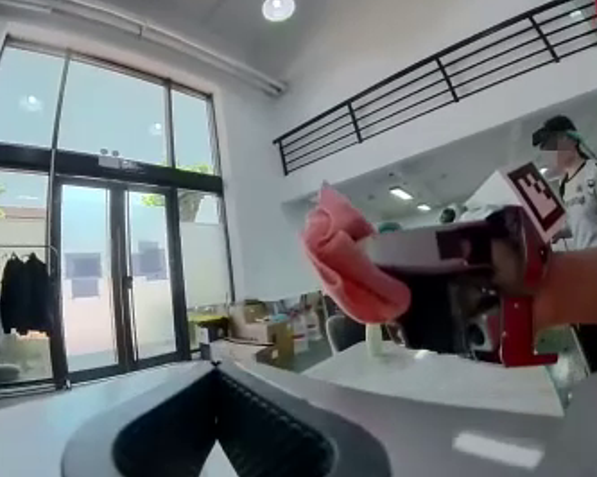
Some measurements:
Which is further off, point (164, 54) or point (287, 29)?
Point (287, 29).
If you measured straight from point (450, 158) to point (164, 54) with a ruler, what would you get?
15.3 ft.
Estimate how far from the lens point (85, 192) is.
7.8 ft.
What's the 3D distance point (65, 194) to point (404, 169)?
15.5 ft.
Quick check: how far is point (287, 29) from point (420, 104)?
9.8 ft.
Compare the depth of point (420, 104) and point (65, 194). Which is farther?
Point (420, 104).
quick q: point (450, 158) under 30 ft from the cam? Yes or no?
Yes.
